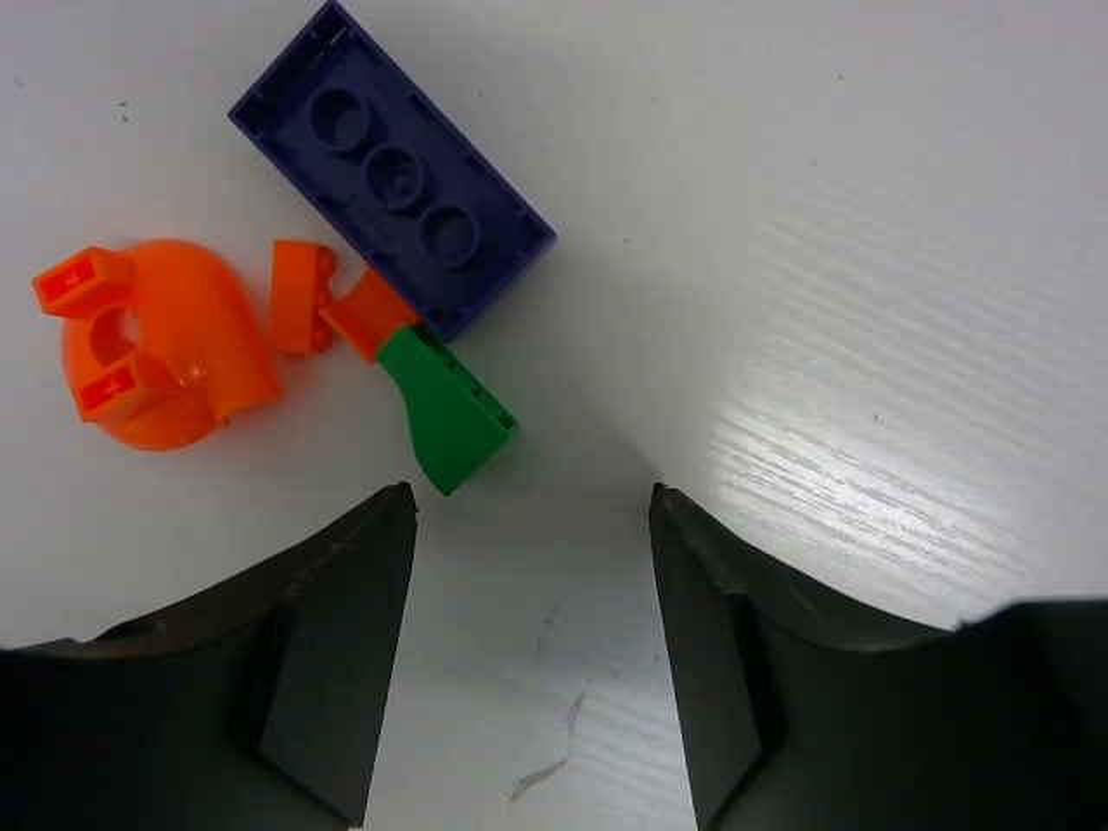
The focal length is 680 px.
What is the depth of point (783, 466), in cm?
15.1
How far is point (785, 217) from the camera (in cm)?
14.5
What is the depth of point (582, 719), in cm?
16.2
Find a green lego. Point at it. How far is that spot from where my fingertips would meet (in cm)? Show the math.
Where the fingertips would meet: at (529, 500), depth: about 14.9 cm
Green lego: at (459, 425), depth: about 14.2 cm
Forward = object depth - fingertip depth = 14.2 - 14.9 = -0.7 cm
Right of the fingertips: about -1.4 cm
Down from the fingertips: about -1.7 cm
Total distance = sqrt(forward^2 + right^2 + down^2) = sqrt((-0.7)^2 + (-1.4)^2 + (-1.7)^2) = 2.3 cm
